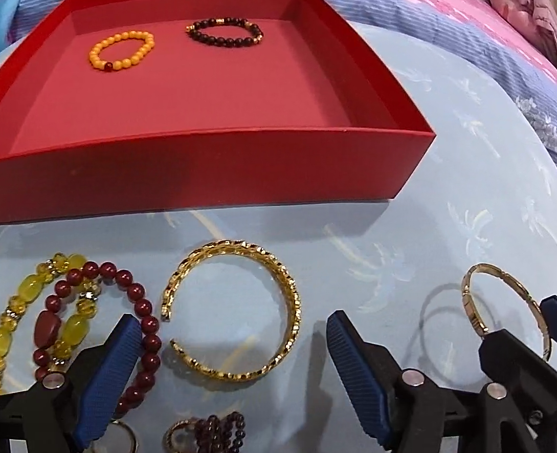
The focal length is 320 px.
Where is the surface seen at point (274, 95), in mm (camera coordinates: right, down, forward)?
(-1, -88, 200)

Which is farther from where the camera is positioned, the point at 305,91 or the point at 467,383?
the point at 305,91

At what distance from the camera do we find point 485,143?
0.735 ft

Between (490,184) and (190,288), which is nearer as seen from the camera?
(190,288)

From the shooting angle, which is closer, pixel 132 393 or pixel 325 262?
pixel 132 393

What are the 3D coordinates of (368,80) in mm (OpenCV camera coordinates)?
(58, -89, 174)

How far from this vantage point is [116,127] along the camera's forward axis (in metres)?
0.17

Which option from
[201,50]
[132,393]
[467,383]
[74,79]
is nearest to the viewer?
[132,393]

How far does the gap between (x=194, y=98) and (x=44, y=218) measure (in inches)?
4.70

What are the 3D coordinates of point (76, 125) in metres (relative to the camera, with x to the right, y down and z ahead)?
(-0.126, -0.066, 0.163)

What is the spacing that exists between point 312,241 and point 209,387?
7.9cm

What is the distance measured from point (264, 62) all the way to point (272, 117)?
0.07 m

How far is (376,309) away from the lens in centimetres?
13.5

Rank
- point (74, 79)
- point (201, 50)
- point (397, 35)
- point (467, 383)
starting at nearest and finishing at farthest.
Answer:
1. point (467, 383)
2. point (74, 79)
3. point (201, 50)
4. point (397, 35)

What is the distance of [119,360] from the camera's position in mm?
84

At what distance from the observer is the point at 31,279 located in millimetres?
107

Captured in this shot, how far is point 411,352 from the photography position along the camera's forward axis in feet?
0.42

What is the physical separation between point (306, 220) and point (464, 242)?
0.10 m

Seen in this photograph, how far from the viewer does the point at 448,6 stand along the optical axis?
412 mm

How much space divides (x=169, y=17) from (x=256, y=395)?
318mm

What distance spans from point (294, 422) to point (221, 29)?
11.82 inches

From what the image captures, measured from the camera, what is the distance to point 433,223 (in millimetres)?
166

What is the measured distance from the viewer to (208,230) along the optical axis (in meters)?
0.14
